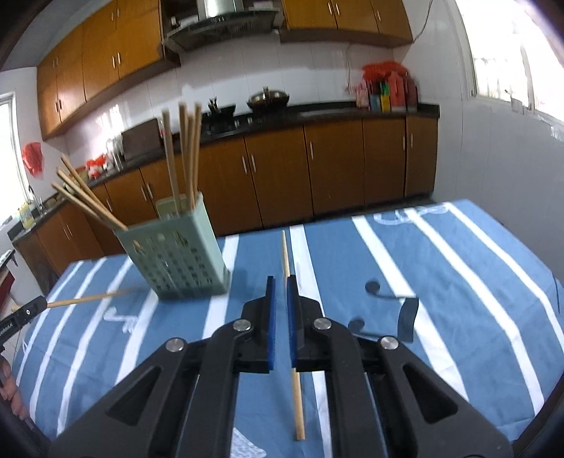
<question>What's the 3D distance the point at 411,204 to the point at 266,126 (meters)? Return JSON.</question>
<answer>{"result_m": 1.32}</answer>
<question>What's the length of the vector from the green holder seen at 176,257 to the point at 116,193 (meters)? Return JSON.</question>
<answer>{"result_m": 1.51}</answer>
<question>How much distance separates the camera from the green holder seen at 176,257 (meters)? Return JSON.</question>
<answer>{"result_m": 0.26}</answer>
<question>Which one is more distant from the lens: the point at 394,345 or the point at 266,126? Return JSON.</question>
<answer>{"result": "point at 266,126"}</answer>
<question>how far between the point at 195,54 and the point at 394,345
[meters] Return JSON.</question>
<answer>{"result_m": 2.11}</answer>
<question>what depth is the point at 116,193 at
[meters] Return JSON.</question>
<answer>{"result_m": 1.26}</answer>
